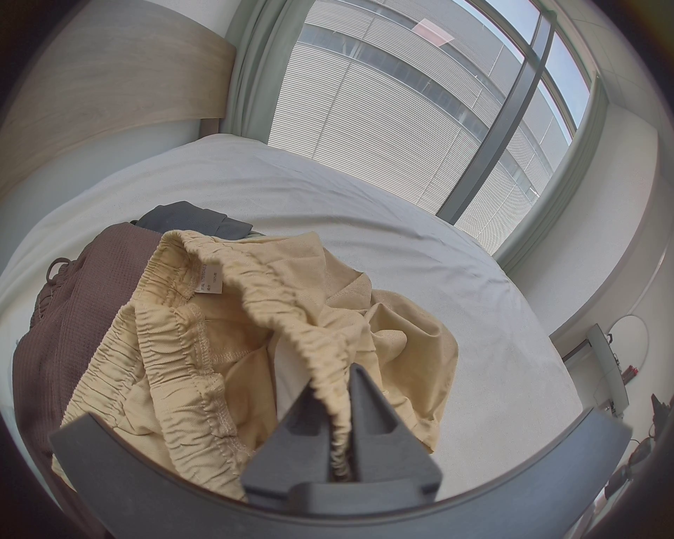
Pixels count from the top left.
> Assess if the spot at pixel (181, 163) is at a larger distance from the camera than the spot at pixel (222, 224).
Yep.
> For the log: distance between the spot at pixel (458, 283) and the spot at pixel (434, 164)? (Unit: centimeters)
103
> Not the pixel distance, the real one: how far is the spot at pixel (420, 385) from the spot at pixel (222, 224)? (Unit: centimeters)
28
